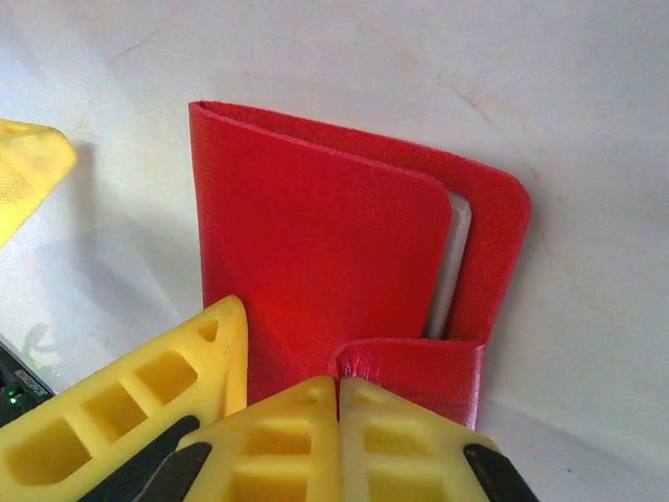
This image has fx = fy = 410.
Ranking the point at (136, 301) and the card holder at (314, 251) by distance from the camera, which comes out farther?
point at (136, 301)

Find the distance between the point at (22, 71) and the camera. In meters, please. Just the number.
0.17

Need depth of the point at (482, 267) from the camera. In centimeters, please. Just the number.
8

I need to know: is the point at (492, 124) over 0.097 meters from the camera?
No

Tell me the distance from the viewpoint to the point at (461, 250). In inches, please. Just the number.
3

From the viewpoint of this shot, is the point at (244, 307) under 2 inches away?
No

